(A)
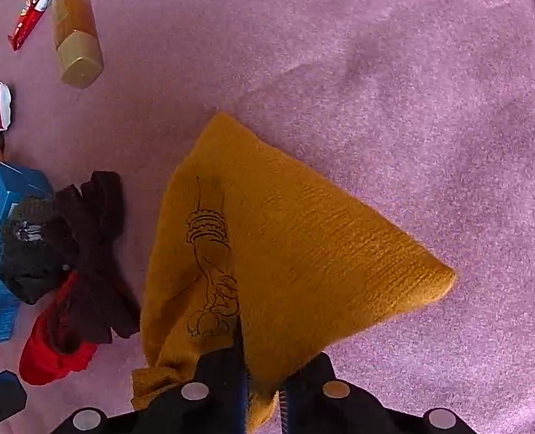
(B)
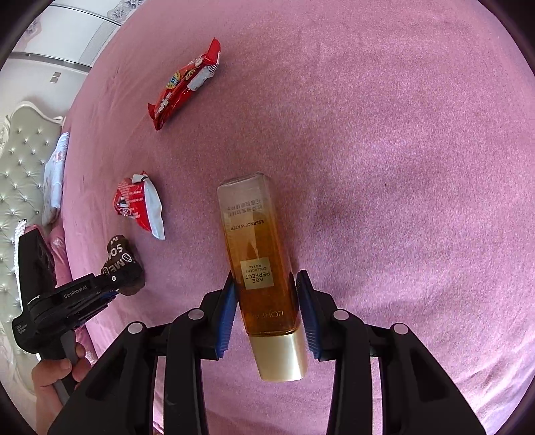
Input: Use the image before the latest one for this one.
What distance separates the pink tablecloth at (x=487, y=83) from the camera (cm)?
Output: 11.8 cm
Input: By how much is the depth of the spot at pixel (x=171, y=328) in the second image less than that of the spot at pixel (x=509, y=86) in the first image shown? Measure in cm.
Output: 4.6 cm
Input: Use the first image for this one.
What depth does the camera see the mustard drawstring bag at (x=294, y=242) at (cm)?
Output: 9.8 cm
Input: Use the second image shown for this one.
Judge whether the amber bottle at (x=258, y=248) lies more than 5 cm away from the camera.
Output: yes
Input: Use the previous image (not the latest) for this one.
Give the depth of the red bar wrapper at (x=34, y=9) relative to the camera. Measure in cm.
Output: 28.5 cm
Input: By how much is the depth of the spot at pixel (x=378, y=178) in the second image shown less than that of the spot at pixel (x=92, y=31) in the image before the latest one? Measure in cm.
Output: 13.1 cm
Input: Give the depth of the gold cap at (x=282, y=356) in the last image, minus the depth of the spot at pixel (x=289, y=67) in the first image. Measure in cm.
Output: -6.3 cm
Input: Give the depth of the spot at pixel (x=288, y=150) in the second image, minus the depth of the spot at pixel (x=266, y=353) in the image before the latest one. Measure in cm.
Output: 3.7 cm
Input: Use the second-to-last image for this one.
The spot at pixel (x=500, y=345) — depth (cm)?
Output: 10.7 cm
